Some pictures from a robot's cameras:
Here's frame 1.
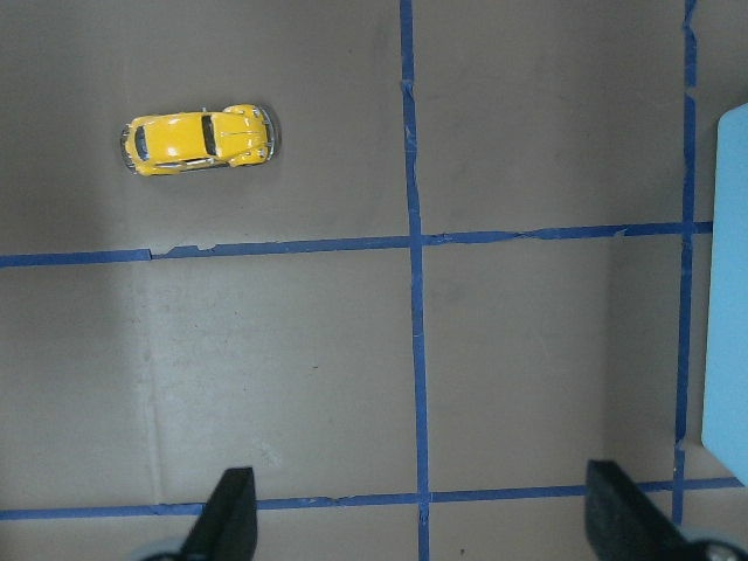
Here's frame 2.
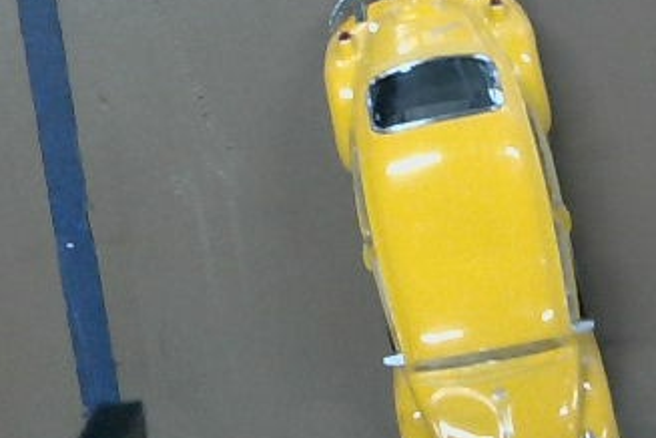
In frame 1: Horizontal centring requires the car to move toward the right.
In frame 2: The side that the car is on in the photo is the right.
